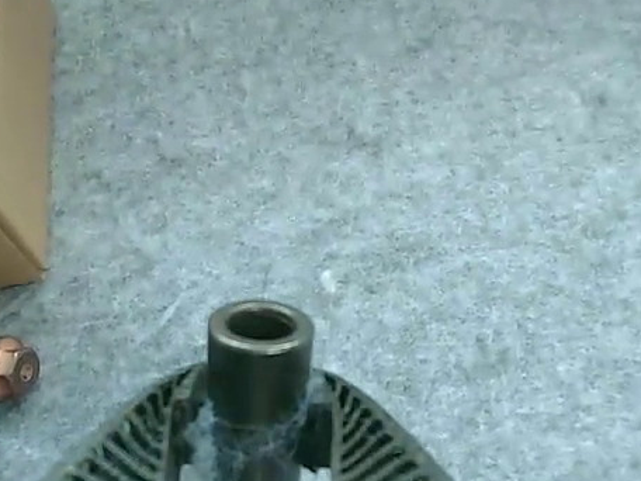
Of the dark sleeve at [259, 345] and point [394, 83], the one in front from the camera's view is the dark sleeve at [259, 345].
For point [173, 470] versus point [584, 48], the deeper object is point [584, 48].
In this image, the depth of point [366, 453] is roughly 9.9 centimeters.
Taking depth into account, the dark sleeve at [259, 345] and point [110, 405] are 11.3 centimeters apart.
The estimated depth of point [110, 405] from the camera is 19.4 centimeters.
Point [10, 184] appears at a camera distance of 19.6 centimeters.
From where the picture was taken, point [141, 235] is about 22.7 centimeters away.
